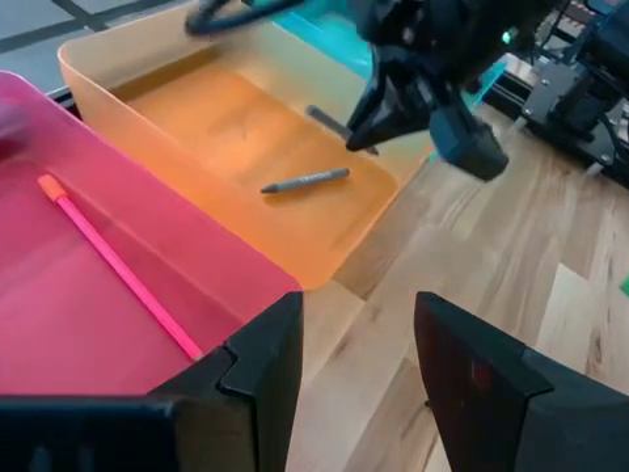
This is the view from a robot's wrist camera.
Question: In a straight line, how far is the pink pencil located at (53, 189) from the fingertips? A rough figure will do.
Answer: 0.28 meters

Question: Fingertips: closer than 0.54 meters to the pink bin located at (76, 340)? Write 1 for yes and 0 for no.
Answer: 1

